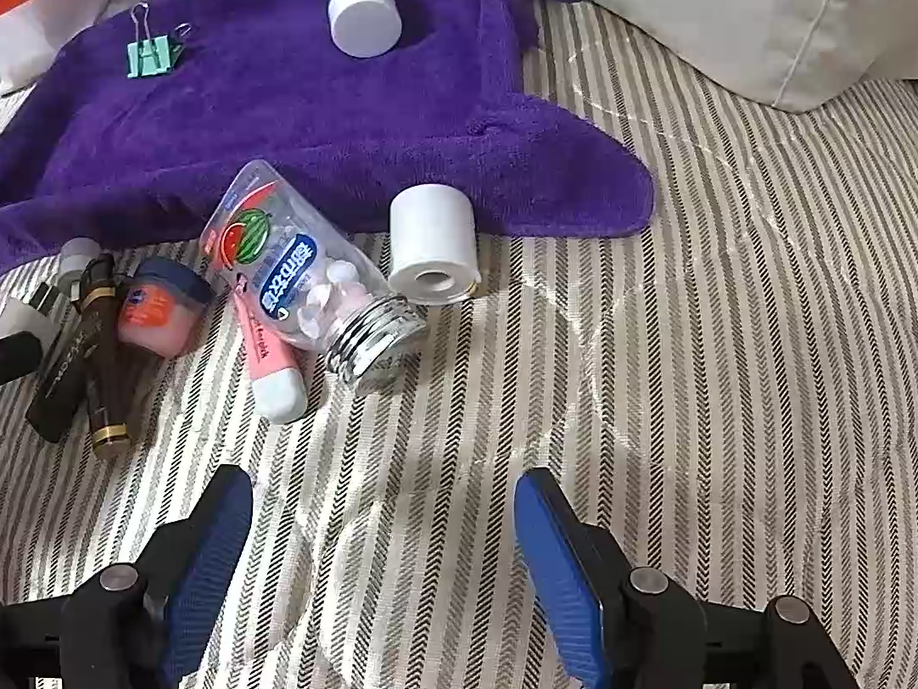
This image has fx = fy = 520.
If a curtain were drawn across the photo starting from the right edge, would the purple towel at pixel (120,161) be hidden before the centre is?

no

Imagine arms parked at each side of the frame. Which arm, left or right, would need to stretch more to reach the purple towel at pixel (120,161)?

right

